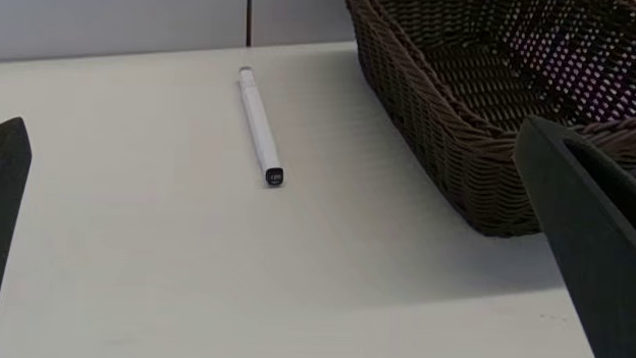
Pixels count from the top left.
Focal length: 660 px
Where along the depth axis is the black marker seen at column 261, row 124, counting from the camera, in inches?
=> The depth is 20.6 inches.
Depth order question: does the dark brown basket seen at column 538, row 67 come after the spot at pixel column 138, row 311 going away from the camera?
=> yep
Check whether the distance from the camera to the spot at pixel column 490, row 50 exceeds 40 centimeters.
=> yep
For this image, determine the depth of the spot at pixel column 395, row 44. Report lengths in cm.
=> About 46.0 centimeters from the camera.
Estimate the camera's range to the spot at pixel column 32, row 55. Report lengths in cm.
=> I'd estimate 60.2 centimeters.
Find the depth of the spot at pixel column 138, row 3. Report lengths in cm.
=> Approximately 59.4 centimeters.
